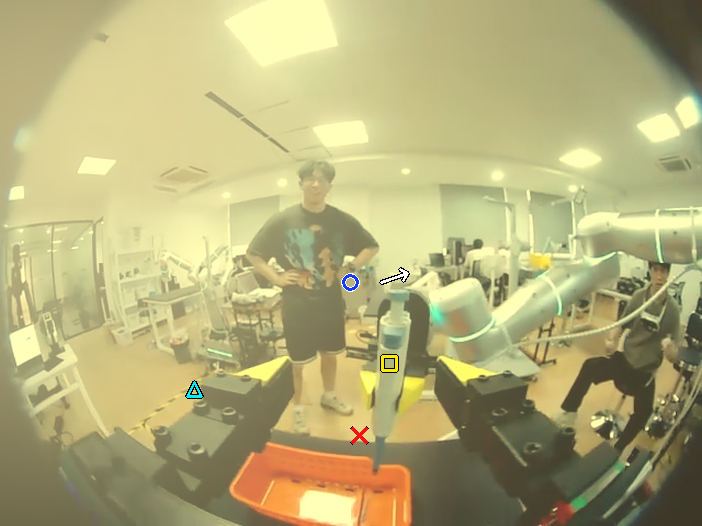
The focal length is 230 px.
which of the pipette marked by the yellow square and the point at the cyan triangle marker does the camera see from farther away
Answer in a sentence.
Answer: Between the point at the cyan triangle marker and the pipette marked by the yellow square, the one that lies farther from the camera is the point at the cyan triangle marker.
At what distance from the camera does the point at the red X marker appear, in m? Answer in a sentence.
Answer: The distance from the camera to the point at the red X marker is 1.30 m.
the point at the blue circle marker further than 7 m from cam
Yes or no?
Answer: No
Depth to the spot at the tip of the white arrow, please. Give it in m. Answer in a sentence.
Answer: The estimated depth of the spot at the tip of the white arrow from the camera is 3.42 m.
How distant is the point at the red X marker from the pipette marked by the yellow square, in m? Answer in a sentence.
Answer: The direct distance between the pipette marked by the yellow square and the point at the red X marker works out to 1.51 m.
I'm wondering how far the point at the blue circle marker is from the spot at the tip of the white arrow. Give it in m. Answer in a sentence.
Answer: From the spot at the tip of the white arrow to the point at the blue circle marker it is 0.90 m.
